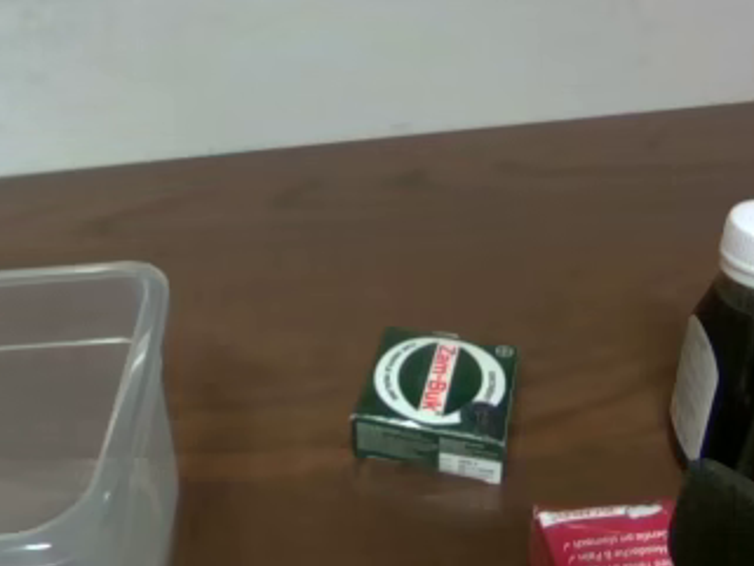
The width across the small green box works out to 6 cm.
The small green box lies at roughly 32 cm from the camera.
